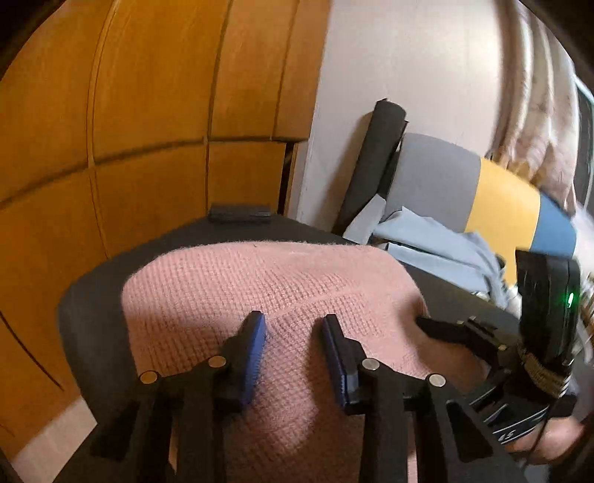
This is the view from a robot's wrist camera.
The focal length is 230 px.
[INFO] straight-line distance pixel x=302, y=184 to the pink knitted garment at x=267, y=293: 1.379 m
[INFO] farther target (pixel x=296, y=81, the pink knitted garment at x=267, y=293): pixel x=296, y=81
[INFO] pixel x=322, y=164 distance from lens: 1.298 m
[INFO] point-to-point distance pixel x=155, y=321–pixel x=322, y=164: 1.356 m
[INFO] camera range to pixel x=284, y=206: 1.158 m
